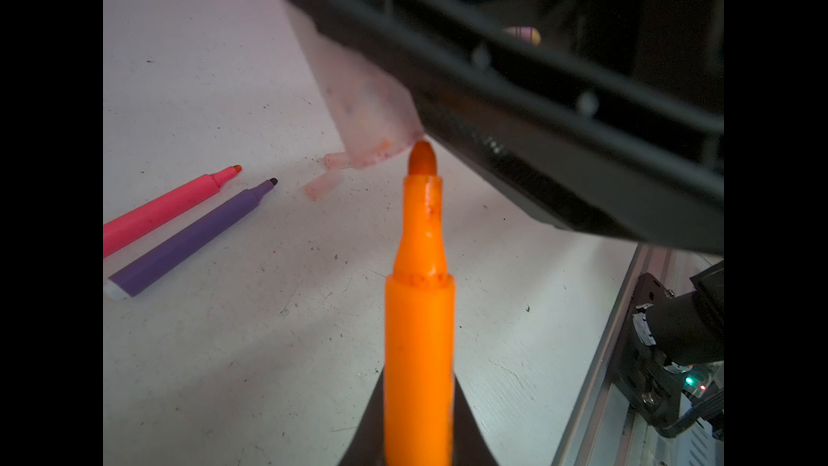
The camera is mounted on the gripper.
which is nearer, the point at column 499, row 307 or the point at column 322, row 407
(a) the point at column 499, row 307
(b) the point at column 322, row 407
(b)

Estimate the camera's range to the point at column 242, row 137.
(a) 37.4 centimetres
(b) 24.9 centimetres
(b)

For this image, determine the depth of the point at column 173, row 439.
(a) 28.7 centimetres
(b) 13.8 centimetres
(b)

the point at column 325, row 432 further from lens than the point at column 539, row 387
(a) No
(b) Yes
(a)

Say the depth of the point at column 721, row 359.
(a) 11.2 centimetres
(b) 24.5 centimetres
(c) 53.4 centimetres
(b)

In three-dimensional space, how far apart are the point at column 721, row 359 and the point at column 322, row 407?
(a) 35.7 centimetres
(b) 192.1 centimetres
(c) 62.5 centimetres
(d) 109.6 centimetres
(a)

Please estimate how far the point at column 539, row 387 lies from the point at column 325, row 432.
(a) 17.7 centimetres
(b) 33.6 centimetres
(a)

